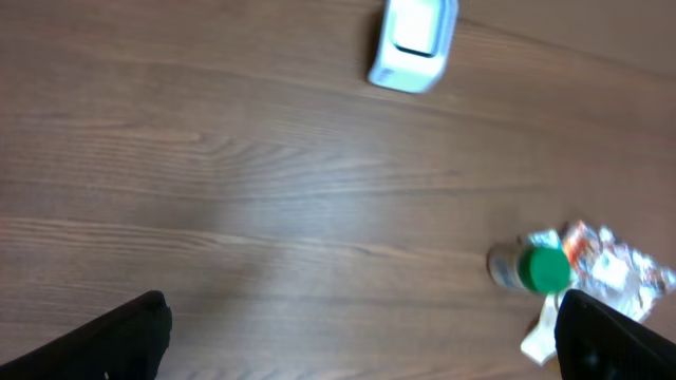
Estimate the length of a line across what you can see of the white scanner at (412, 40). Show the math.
Physical size: about 9.7 cm
Opposite edges: (381, 33), (449, 50)
Size in pixels = sqrt((449 - 381)^2 + (50 - 33)^2) = 70 px
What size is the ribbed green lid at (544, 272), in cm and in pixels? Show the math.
Physical size: about 5.7 cm
Opposite edges: (544, 248), (544, 292)
Size in pixels = 292 - 248 = 44 px
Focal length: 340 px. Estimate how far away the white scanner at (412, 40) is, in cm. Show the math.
Depth = focal length * physical size / size in pixels = 340 * 9.7 / 70 = 47.1 cm
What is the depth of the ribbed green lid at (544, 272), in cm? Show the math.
Depth = focal length * physical size / size in pixels = 340 * 5.7 / 44 = 44.0 cm
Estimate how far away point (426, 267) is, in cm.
49.3
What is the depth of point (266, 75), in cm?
46.7
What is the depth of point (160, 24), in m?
0.44
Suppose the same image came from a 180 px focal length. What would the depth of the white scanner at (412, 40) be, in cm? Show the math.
Depth = focal length * physical size / size in pixels = 180 * 9.7 / 70 = 24.9 cm
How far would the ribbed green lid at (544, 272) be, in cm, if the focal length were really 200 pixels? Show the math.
Depth = focal length * physical size / size in pixels = 200 * 5.7 / 44 = 25.9 cm
